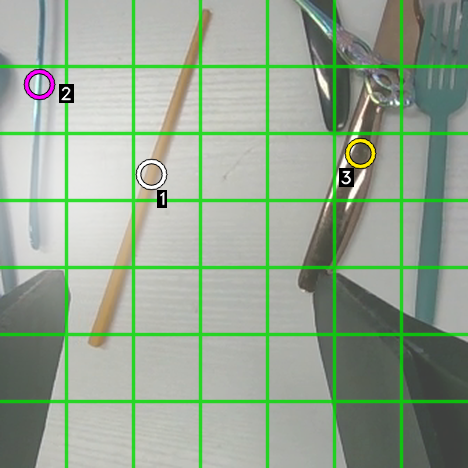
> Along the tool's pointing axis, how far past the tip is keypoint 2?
176mm
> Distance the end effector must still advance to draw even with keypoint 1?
120mm
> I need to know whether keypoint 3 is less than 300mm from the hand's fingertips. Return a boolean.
true
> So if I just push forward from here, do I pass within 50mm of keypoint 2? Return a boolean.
false
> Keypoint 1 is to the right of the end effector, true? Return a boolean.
false
